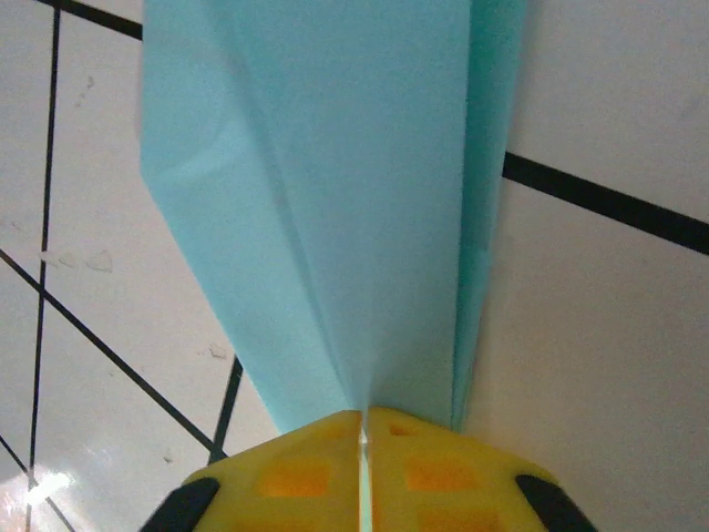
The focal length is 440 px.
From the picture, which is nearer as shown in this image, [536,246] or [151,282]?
[536,246]

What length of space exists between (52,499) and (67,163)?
0.15 meters

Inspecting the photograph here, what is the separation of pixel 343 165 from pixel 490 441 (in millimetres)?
59

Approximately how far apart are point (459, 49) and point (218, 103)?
0.184ft

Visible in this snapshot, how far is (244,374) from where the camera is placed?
0.11 metres

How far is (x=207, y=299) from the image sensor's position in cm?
11.6

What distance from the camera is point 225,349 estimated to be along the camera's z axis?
11.6 centimetres

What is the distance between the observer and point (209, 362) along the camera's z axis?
12.0 centimetres

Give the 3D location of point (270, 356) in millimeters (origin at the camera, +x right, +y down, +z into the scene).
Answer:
(-20, 20, 105)

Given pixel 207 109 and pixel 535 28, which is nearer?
pixel 535 28

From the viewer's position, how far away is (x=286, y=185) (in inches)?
3.58

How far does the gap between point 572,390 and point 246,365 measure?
75 millimetres

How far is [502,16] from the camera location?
6.8 cm

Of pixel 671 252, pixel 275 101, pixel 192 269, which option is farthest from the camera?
pixel 192 269

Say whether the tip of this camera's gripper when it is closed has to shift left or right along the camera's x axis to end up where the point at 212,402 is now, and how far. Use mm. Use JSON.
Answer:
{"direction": "left", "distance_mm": 42}

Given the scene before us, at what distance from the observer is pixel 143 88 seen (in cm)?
11.6

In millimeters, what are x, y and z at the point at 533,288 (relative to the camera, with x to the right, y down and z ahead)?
(30, 3, 73)

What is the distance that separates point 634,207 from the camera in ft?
0.21

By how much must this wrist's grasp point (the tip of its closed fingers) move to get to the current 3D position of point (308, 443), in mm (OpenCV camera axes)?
(-10, -5, -18)

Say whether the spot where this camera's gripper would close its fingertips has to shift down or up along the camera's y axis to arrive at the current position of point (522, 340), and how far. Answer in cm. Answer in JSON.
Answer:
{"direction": "up", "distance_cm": 2.2}

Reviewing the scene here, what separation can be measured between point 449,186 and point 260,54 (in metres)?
0.05

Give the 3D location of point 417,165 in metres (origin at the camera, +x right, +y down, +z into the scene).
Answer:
(0.011, -0.018, 0.076)

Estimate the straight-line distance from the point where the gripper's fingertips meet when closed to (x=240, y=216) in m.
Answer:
0.06

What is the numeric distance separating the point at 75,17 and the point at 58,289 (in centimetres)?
9.1

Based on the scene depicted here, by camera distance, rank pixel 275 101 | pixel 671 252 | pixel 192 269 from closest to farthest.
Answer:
pixel 671 252 → pixel 275 101 → pixel 192 269

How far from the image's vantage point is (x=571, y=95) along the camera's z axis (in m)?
0.07

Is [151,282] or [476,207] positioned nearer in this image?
[476,207]
